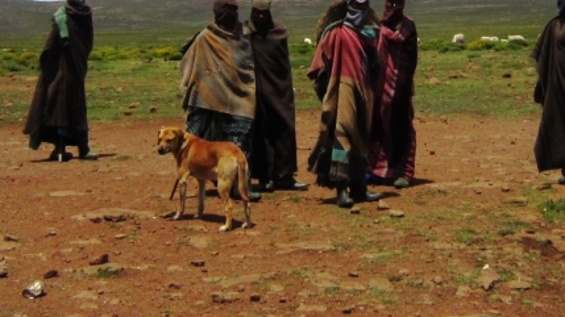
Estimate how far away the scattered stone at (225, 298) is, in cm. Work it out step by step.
Edges: (210, 298), (239, 298)
Actual span ≈ 19.8 cm
Span in pixels = 239 − 210 = 29 px
Focal length ≈ 1010 px
Depth = focal length × actual span ÷ span in pixels = 1010 × 19.8 ÷ 29 = 689.6 cm
